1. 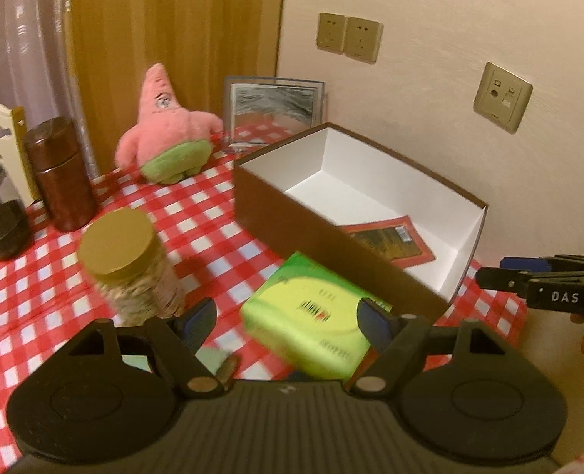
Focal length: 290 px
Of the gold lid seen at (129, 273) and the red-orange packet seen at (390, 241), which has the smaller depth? The gold lid
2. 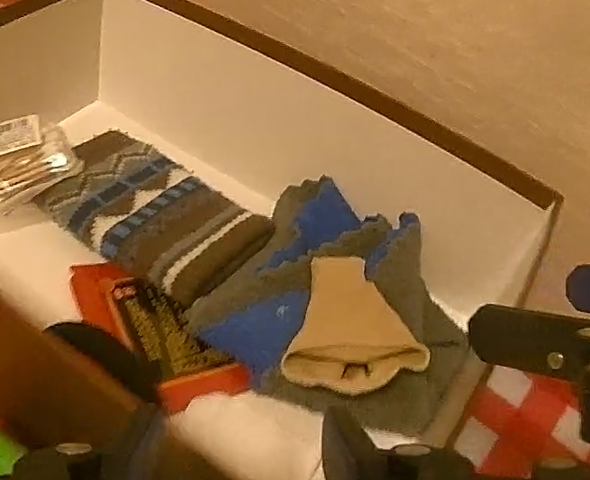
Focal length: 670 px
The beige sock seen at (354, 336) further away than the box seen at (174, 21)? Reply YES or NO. NO
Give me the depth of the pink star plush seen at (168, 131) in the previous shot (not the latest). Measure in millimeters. 457 mm
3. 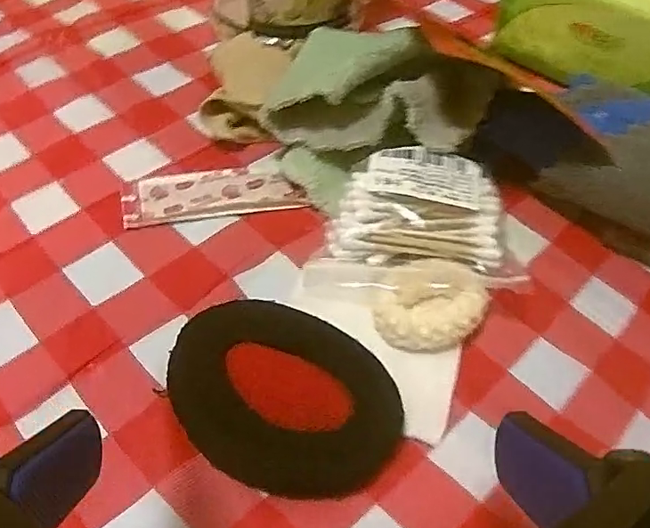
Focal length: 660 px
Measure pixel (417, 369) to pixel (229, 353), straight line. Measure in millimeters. 72 mm
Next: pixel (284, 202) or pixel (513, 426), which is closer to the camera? Pixel (513, 426)
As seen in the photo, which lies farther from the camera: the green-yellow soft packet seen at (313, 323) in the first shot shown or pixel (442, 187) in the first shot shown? Pixel (442, 187) in the first shot shown
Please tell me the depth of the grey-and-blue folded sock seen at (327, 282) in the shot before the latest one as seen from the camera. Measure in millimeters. 374 mm
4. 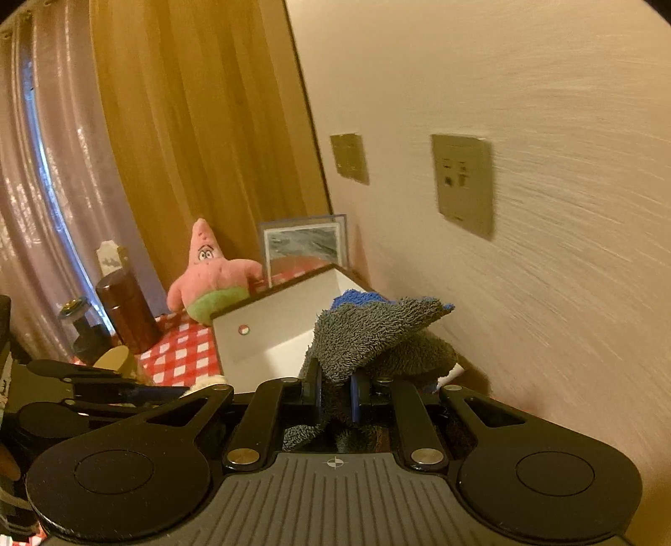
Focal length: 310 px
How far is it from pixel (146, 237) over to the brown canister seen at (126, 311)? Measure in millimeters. 203 mm
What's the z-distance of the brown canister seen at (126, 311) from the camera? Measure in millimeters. 607 mm
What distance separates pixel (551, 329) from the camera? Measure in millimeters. 201 mm
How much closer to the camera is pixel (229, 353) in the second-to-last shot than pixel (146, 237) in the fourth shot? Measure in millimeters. 451 mm
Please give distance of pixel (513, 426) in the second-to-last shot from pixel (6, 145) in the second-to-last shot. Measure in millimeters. 298 mm
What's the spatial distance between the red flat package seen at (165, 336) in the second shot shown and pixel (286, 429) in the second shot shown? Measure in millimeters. 84 mm
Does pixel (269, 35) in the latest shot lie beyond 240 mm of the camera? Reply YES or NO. YES
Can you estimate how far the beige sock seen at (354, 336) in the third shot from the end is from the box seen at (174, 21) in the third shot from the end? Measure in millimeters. 236 mm
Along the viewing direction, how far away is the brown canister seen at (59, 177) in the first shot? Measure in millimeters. 350 mm
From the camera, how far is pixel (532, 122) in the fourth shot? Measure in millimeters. 156 mm
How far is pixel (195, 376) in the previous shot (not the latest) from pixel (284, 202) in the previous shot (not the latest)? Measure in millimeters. 108 mm
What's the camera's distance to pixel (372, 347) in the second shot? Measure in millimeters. 332 mm
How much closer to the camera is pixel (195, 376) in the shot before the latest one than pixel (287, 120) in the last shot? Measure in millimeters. 444 mm
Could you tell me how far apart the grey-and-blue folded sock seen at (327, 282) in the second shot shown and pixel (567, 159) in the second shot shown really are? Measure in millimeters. 157 mm
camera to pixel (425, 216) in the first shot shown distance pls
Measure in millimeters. 483 mm
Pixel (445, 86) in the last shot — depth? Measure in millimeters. 223 mm
